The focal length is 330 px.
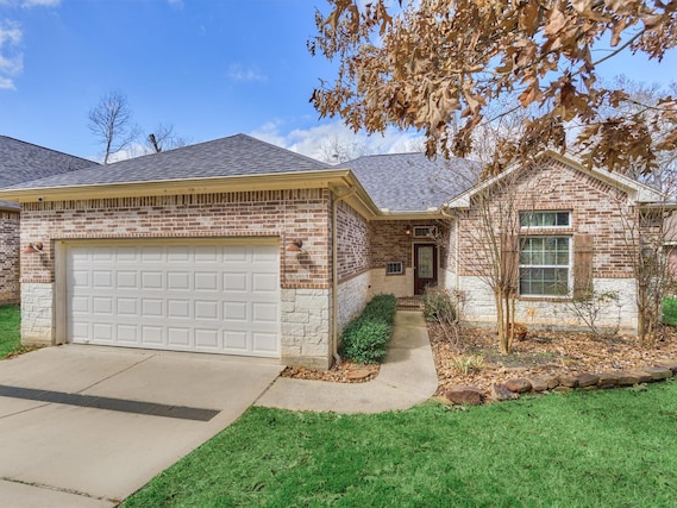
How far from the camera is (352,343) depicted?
626 cm

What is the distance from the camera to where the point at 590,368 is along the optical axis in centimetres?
558

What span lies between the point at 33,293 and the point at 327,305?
6.47 metres

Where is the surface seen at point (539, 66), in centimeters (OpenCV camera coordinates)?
(126, -118, 207)

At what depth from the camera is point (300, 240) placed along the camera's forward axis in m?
5.74

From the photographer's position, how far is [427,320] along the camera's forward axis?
957cm

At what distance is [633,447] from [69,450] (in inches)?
232

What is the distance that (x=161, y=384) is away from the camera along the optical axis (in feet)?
16.8

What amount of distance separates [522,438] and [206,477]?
3.28 m

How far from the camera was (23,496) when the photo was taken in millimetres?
2744

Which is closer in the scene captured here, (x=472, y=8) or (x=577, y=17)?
(x=577, y=17)

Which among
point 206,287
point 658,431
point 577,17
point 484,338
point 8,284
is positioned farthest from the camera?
point 8,284

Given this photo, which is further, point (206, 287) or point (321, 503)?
point (206, 287)

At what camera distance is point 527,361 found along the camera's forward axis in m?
6.08

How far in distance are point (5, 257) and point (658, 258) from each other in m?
18.7

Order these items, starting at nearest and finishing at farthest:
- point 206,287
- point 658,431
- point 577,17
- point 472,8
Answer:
point 577,17, point 472,8, point 658,431, point 206,287

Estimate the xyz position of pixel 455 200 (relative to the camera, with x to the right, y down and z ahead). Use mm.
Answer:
(2955, -1362, 8350)

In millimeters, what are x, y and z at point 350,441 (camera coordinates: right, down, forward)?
(126, 2024, 3542)

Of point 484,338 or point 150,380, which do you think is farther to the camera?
point 484,338

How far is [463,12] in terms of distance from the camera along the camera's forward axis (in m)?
2.89

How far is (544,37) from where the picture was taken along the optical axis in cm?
183

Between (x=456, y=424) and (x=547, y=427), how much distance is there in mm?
1049

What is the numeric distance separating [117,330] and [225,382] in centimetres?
331
